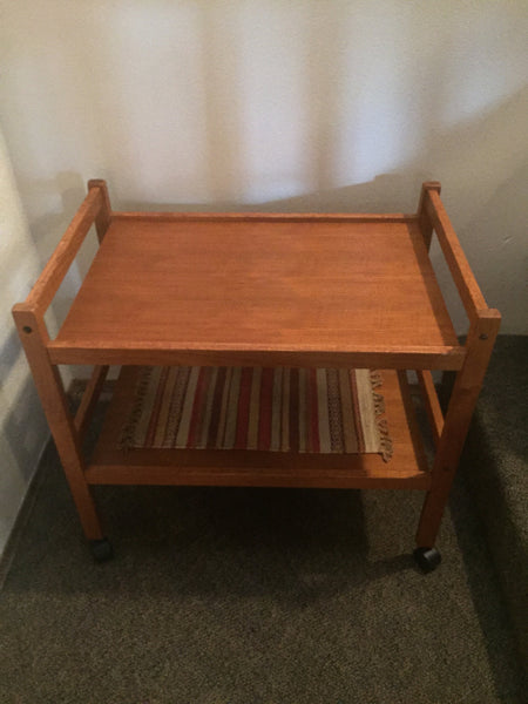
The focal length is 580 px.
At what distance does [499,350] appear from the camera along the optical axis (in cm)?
144

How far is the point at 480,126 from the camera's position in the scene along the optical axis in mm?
1201

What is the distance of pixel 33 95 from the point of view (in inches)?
46.3

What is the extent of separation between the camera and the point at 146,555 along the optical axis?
1.28 meters

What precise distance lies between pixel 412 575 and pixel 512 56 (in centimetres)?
107

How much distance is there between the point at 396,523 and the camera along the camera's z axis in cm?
134

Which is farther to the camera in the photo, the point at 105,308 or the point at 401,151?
the point at 401,151

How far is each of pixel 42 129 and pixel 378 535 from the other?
1151 mm

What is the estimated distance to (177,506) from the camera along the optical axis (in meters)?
1.38

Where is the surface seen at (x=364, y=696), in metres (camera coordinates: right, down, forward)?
(0.18, 0.63, 1.06)

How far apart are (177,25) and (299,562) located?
112cm

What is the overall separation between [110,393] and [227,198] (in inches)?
26.6

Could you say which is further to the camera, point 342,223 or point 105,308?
point 342,223

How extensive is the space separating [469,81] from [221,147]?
520mm

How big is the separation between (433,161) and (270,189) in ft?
1.18

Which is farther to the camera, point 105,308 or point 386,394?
point 386,394

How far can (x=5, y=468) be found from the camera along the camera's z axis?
1276 mm

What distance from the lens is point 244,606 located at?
1.19 metres

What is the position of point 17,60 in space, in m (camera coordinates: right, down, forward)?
(-0.49, -0.57, 1.13)

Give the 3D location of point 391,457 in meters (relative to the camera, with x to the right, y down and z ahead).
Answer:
(0.25, 0.21, 1.14)

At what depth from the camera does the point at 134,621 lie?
1168 millimetres
